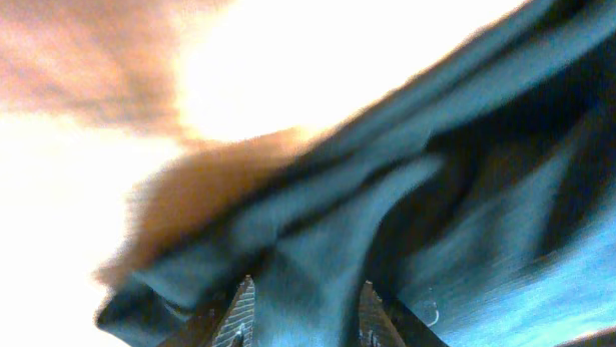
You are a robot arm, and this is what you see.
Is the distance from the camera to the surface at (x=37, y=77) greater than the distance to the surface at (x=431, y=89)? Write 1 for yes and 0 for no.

0

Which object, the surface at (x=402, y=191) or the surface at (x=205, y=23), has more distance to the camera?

The surface at (x=402, y=191)

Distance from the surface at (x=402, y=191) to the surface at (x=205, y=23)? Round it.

About 4 inches

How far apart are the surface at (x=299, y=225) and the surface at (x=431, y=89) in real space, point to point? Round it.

About 3 inches

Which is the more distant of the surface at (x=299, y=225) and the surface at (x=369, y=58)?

The surface at (x=299, y=225)

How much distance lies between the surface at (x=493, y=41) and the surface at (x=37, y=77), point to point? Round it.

About 5 inches

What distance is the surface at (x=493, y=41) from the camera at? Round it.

About 4 inches

